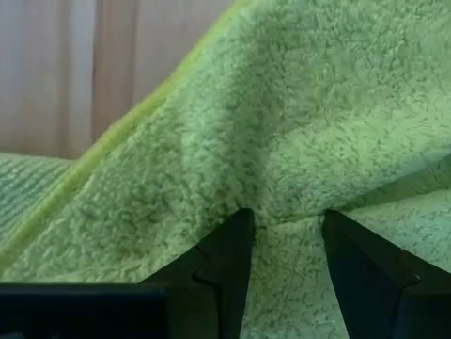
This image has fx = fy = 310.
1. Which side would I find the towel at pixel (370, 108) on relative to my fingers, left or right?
right
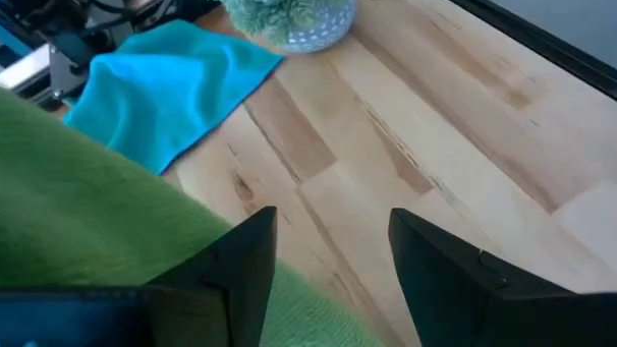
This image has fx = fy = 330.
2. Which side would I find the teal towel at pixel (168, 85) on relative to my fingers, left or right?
left
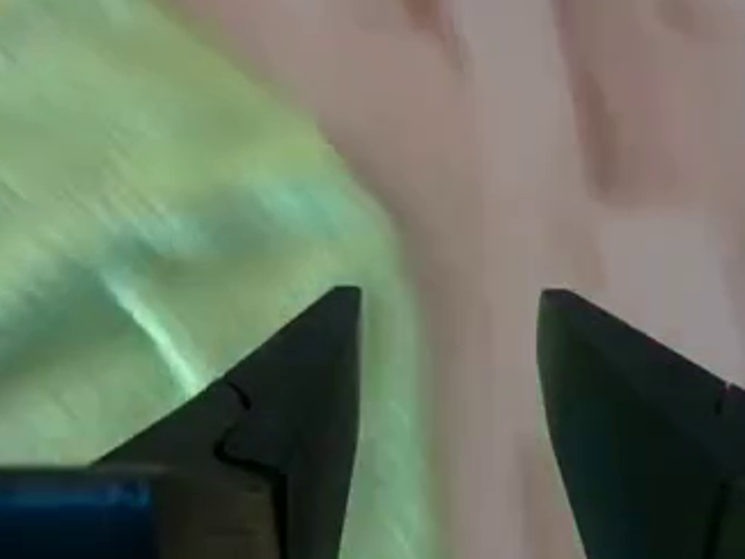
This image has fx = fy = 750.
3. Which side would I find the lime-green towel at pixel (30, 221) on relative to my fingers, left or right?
left
